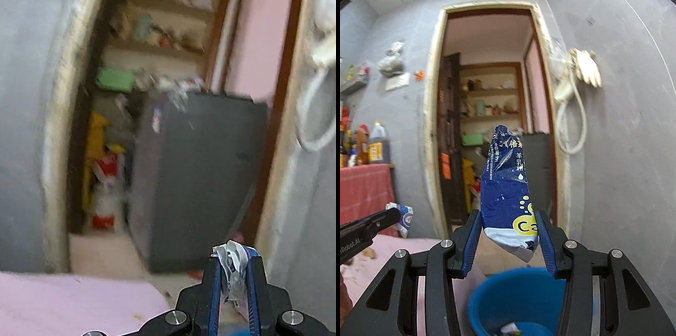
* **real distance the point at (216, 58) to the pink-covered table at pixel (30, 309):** 196 centimetres
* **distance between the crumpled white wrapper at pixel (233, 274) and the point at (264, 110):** 121 centimetres
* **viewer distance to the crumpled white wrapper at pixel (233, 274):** 11 centimetres
